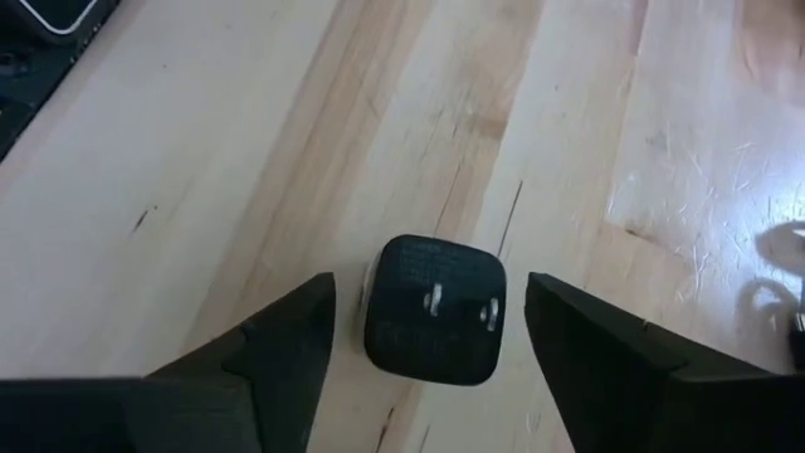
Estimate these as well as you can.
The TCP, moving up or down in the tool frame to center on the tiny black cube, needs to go one centimetre up.
